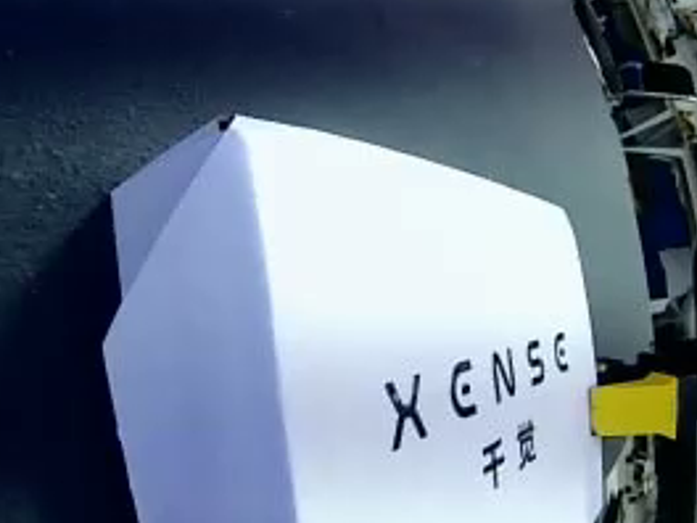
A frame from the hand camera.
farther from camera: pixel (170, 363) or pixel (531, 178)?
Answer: Out of pixel (170, 363) and pixel (531, 178), the one further from the camera is pixel (531, 178).
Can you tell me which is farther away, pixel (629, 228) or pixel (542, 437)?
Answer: In terms of distance to the camera, between pixel (629, 228) and pixel (542, 437) the larger belongs to pixel (629, 228).
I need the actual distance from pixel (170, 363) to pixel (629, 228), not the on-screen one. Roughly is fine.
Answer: The actual distance between pixel (170, 363) and pixel (629, 228) is close to 609mm.
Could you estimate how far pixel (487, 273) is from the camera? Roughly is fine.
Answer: The z-distance from the camera to pixel (487, 273) is 163mm.
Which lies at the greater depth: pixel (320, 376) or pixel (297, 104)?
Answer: Comparing pixel (320, 376) with pixel (297, 104), the object at greater depth is pixel (297, 104).
